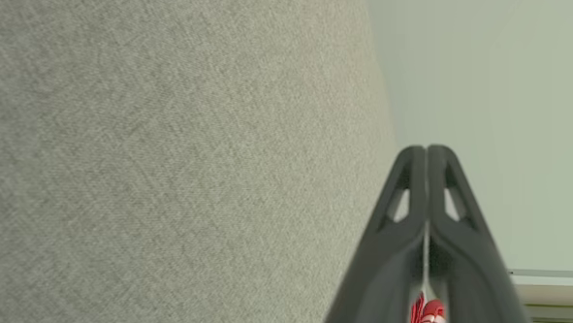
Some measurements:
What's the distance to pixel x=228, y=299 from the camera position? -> 22.3 cm
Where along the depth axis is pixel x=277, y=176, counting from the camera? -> 24.9 cm
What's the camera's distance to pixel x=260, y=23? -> 23.2 cm
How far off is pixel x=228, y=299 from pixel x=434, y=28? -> 61.2 cm
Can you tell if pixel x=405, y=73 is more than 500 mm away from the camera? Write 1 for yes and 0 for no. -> 1
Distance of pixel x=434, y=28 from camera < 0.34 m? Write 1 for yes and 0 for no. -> 0
